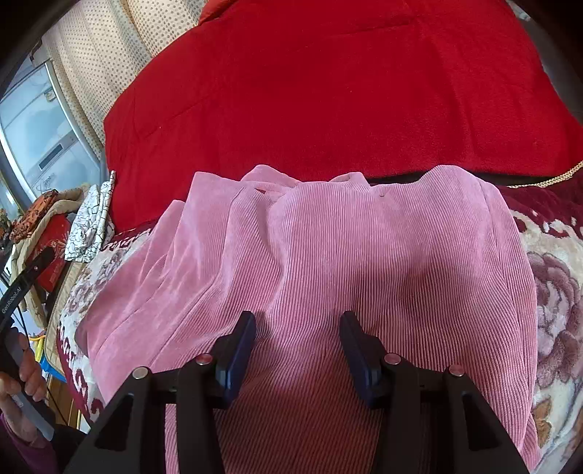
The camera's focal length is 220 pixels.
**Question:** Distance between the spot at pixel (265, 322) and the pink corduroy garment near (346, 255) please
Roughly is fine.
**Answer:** Best guess: 6 cm.

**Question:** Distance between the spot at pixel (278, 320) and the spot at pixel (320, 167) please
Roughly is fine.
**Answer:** Best guess: 25 cm.

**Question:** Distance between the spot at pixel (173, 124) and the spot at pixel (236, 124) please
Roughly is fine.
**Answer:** Best guess: 20 cm.

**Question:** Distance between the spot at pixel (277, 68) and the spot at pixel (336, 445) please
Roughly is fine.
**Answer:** Best guess: 46 cm.

